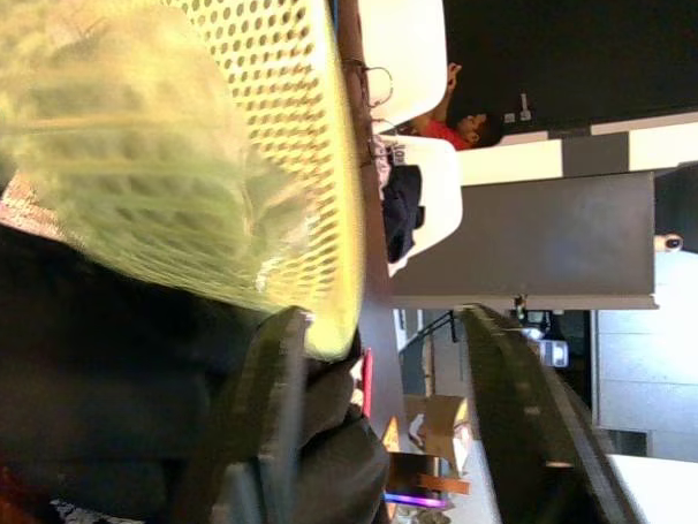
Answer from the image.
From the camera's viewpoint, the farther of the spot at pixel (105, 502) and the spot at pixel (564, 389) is the spot at pixel (105, 502).
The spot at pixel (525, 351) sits 8.5 centimeters from the camera.
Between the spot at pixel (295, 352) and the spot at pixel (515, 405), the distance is 4.1 centimeters.
